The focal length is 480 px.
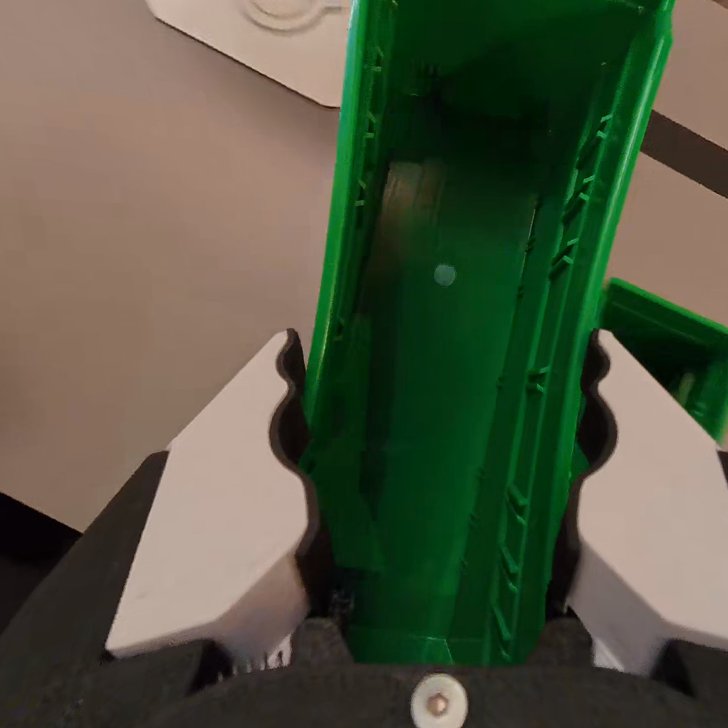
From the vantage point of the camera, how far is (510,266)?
215 millimetres

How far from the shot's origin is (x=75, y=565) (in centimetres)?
7.4

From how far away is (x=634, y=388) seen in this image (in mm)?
95

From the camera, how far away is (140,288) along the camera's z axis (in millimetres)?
487

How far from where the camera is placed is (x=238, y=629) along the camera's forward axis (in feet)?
0.21

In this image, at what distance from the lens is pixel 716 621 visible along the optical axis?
0.175 ft

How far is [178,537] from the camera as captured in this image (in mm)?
76

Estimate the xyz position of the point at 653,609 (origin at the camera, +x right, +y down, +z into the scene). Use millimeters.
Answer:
(38, 32, 56)

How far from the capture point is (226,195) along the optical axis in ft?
1.60

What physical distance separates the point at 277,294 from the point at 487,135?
0.29 meters

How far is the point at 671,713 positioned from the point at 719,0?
5.745ft

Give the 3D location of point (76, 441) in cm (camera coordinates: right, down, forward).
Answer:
(-24.8, 7.0, 47.5)

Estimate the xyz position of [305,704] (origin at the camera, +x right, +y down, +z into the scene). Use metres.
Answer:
(-0.006, 0.035, 0.050)

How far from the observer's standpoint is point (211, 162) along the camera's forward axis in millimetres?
495
